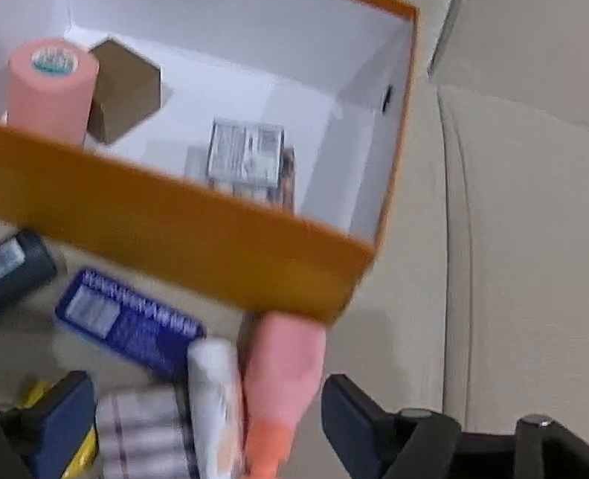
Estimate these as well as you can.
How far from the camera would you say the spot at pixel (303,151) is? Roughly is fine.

Depth: 43 centimetres.

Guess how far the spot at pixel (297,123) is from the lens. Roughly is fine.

Close to 44 centimetres.

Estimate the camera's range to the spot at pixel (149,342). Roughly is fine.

Depth: 32 centimetres.

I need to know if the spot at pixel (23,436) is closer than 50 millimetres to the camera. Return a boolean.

false

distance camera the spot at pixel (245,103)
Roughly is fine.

That's 44 centimetres.

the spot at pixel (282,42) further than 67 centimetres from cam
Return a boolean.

false

